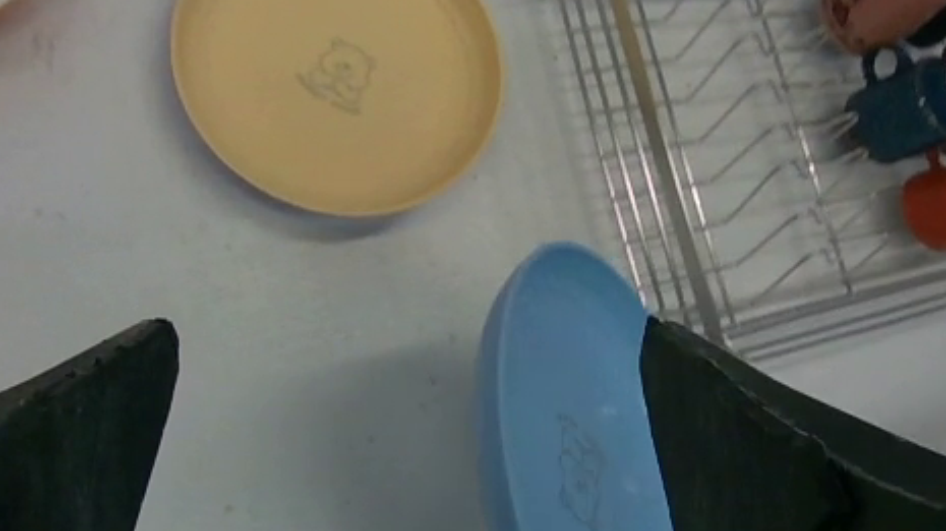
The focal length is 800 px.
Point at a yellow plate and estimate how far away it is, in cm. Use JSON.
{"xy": [338, 64], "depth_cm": 49.2}
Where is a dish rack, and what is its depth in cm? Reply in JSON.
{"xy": [763, 237], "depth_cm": 58.1}
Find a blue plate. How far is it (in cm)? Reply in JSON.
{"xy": [574, 497], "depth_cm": 33.6}
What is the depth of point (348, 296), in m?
0.47
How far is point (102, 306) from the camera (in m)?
0.43
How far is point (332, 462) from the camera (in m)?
0.45
